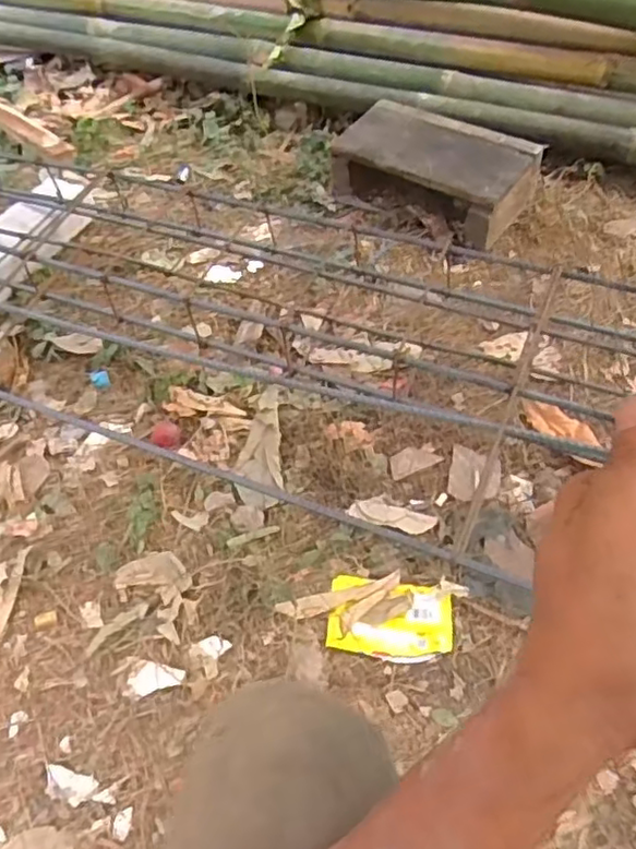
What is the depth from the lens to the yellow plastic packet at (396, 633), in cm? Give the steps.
Edges: (328, 617), (454, 635)
Real size parallel to the image plane: about 15.4 cm
Apparent size = sqrt((454 - 328)^2 + (635 - 617)^2) = 127 px
Focal length: about 690 px
Depth = focal length * real size / apparent size = 690 * 15.4 / 127 = 83.7 cm
